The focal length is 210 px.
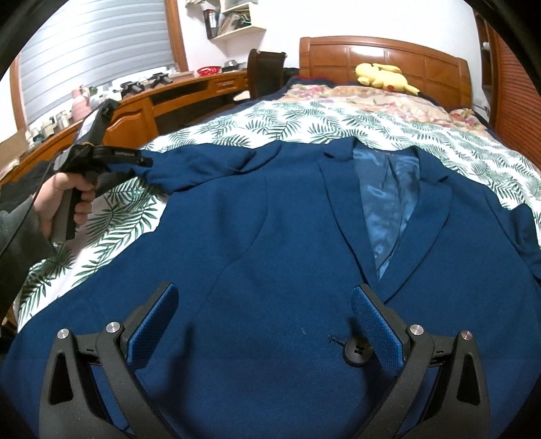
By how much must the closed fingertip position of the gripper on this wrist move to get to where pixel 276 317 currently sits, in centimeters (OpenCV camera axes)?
(0.6, 2.3, -0.6)

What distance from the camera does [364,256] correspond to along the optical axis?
16.3 centimetres

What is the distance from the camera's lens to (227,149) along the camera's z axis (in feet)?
1.091

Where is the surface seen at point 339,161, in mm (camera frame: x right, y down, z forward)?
(117, -99, 304)

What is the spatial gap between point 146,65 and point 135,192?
5.307 ft

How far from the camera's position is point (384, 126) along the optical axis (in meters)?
0.491

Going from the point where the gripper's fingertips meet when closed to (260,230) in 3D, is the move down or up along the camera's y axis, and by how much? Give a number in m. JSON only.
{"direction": "up", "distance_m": 0.031}

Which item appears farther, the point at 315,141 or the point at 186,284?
the point at 315,141

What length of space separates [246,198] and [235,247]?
66mm

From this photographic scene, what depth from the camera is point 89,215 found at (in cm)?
28.1

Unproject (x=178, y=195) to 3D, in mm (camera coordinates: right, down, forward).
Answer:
(-109, -36, 244)

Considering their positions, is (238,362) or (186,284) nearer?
(238,362)

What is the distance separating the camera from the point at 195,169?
287 millimetres

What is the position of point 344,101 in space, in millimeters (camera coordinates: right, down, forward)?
(419, -650, 905)

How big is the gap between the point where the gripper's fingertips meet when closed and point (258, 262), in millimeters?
32

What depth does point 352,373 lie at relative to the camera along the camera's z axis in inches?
3.37

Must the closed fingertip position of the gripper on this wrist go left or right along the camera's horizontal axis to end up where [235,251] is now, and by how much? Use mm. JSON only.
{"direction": "left", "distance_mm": 25}

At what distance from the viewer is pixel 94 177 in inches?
8.43

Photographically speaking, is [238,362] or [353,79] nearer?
[238,362]

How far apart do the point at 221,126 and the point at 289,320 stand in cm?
61.2

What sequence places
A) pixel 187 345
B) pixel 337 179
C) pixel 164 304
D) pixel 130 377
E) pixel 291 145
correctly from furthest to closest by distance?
1. pixel 291 145
2. pixel 337 179
3. pixel 187 345
4. pixel 164 304
5. pixel 130 377

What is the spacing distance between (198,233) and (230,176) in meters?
0.108

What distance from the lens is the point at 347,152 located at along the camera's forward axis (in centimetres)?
31.6

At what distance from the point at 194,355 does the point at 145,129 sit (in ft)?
4.103

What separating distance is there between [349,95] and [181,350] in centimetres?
139.1

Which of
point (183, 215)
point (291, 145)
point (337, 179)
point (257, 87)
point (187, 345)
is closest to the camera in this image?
point (187, 345)

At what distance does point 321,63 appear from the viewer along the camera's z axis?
1265 millimetres
